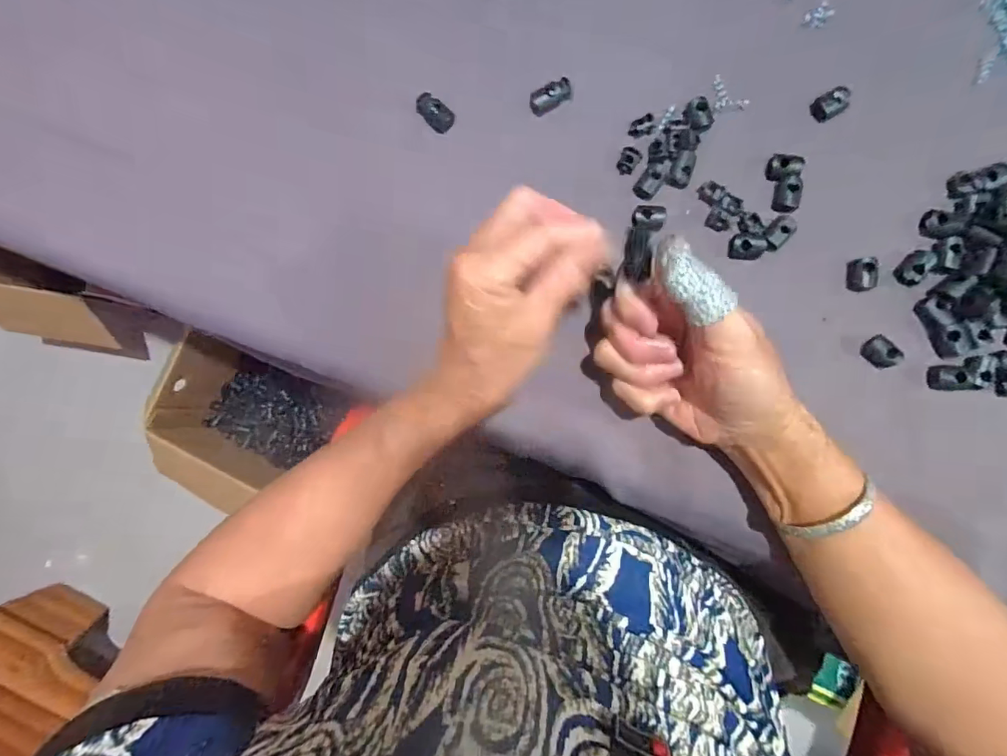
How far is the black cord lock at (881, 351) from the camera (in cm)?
29.3
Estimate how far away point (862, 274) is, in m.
0.29
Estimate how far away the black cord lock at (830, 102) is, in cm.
30.5
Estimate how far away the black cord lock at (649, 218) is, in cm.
31.0
